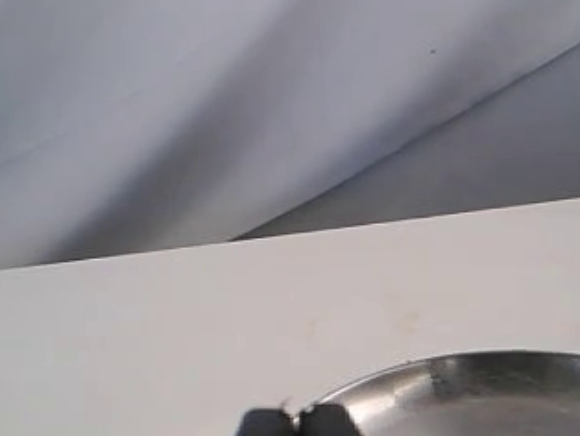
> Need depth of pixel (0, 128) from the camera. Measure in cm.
79 cm
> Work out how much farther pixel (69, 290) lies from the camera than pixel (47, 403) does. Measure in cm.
14 cm
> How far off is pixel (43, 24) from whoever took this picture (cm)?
77 cm
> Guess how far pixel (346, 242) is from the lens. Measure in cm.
68 cm
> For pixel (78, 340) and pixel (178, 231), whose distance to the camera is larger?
pixel (178, 231)
